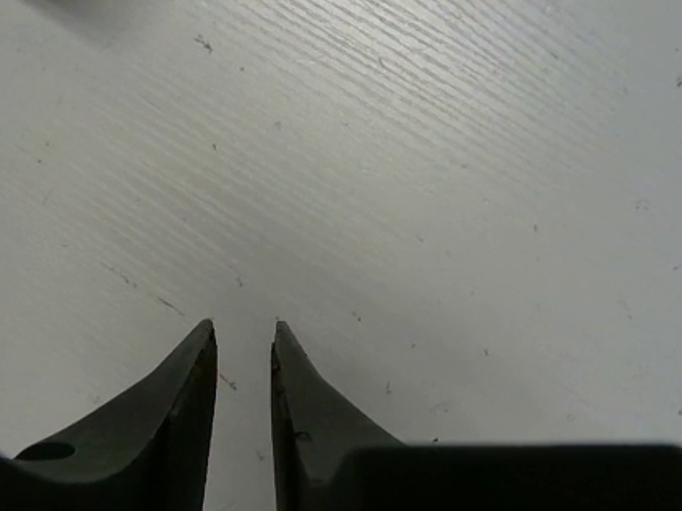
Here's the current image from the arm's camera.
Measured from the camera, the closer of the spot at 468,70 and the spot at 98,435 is the spot at 98,435.
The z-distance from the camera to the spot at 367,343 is twenty-four centimetres.
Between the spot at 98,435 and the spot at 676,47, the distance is twenty-three centimetres.
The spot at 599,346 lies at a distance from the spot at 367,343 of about nine centimetres.
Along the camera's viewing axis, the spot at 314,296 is twenty-four centimetres out.
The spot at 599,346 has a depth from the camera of twenty-four centimetres.
